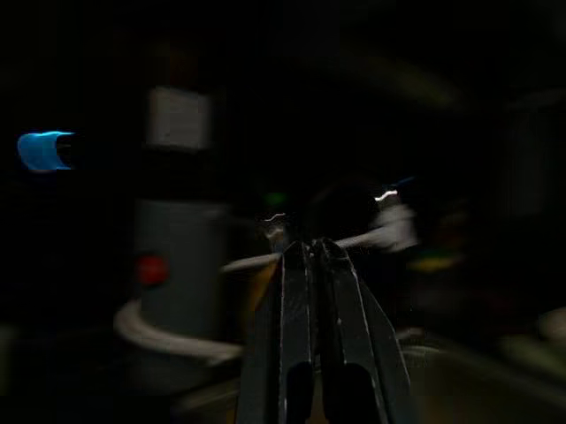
Query: Compute the norm of the vector from the spot at (279, 376) to the spot at (528, 187). Measure in cm. Leave out the unit.
Result: 103.3
Query: Distance, the spot at (348, 299) to the spot at (512, 206) (cm)? Leave out the unit.
Result: 100.0
Query: What's the z-distance of the spot at (341, 344) from the camera (cm)? Leave out the unit.
Result: 7.1
Query: Compute the depth of the spot at (284, 370) in camera coordinates. Measure in cm. Leave out the unit.
Result: 6.7
Query: Along the viewing direction, how far away is the spot at (512, 206) (cm)? Leave out the unit.
Result: 90.5
